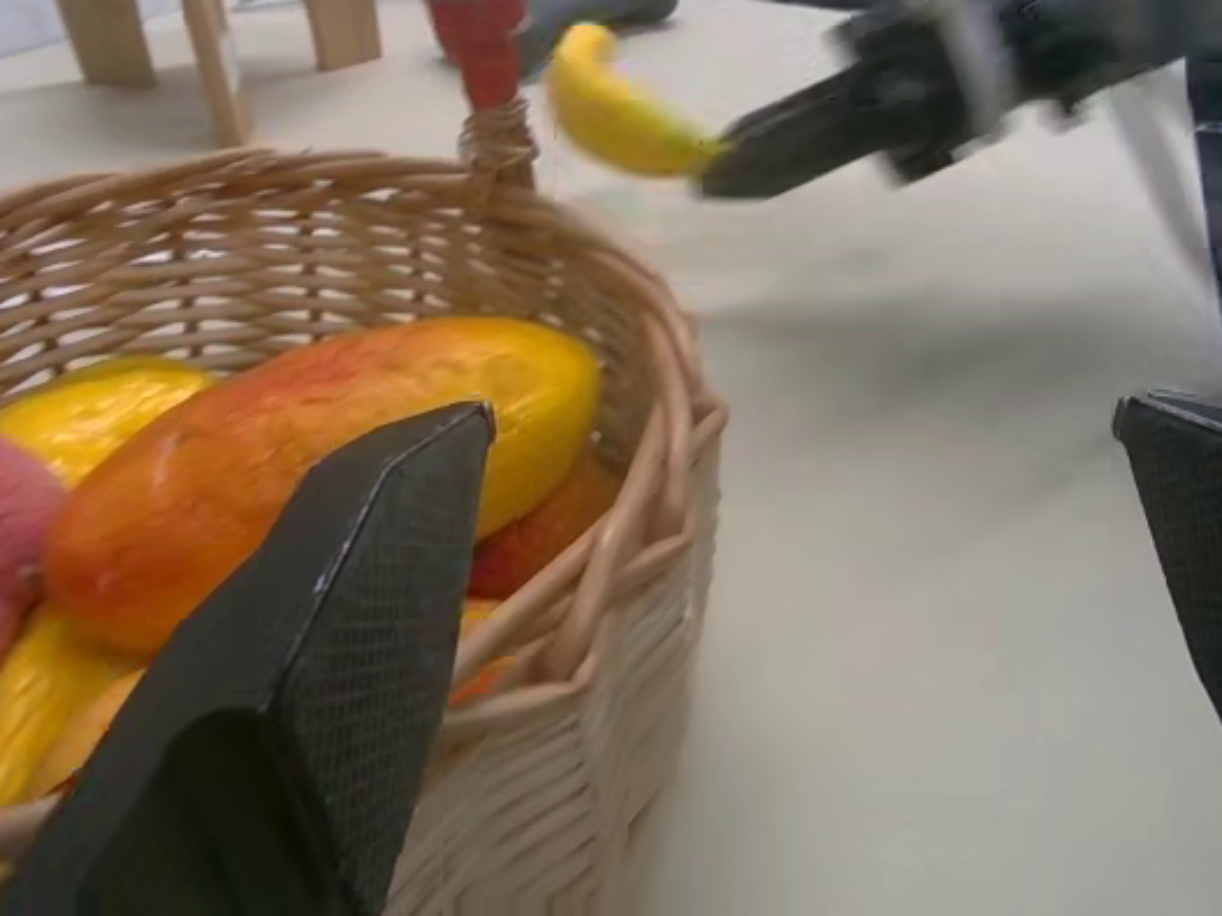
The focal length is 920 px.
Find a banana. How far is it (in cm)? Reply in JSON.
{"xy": [673, 149], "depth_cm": 34.9}
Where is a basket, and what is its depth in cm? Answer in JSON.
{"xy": [221, 260], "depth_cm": 24.7}
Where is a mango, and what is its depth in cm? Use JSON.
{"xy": [170, 515], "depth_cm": 16.2}
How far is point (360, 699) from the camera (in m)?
0.066
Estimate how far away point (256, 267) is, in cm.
25.1
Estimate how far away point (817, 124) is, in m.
0.327
